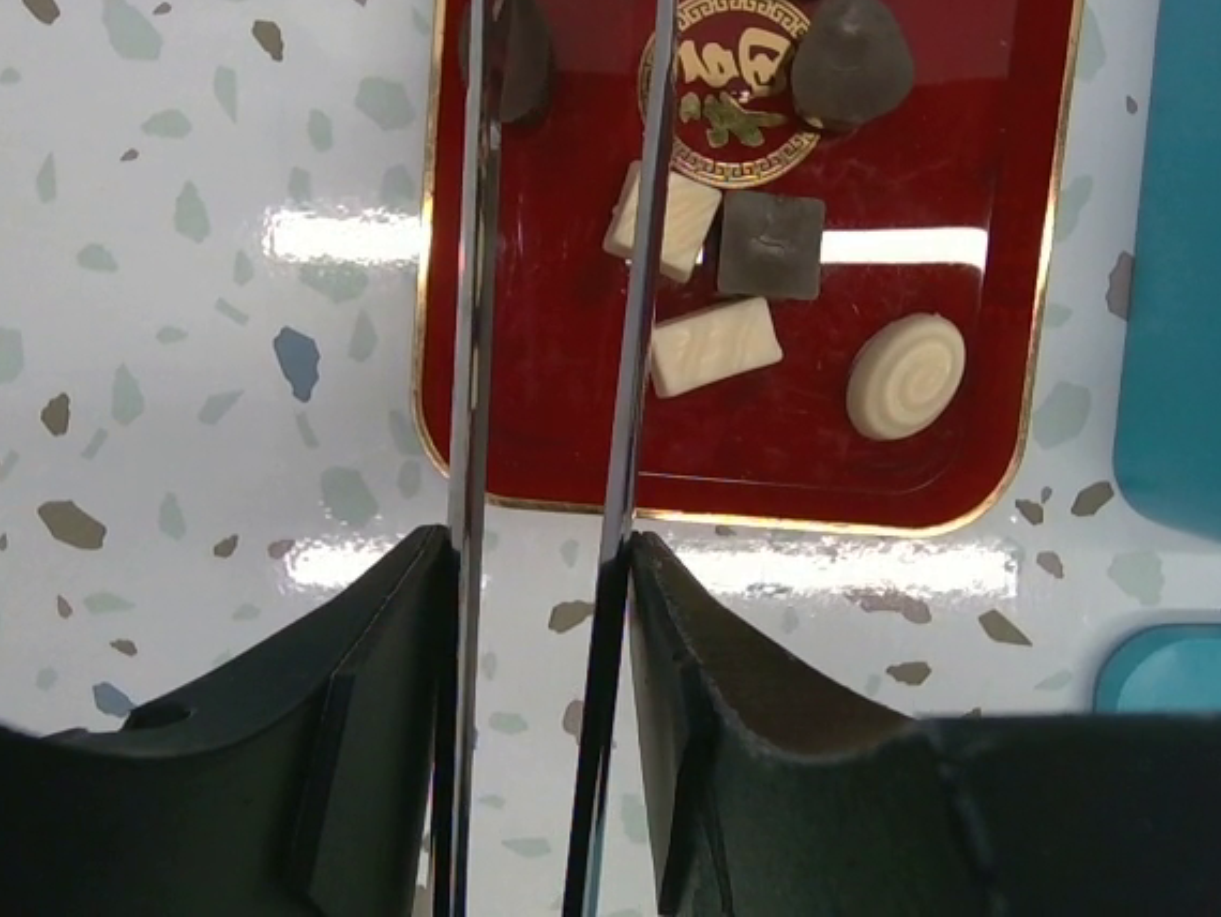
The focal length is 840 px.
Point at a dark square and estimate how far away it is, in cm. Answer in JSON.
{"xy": [770, 245], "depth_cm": 22.0}
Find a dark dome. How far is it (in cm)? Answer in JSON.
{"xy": [853, 61], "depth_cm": 21.5}
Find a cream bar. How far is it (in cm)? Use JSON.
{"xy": [714, 346], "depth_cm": 22.5}
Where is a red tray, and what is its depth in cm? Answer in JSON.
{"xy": [956, 168], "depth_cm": 23.7}
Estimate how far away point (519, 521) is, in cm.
24.8
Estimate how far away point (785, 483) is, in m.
0.246
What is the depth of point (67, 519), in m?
0.247
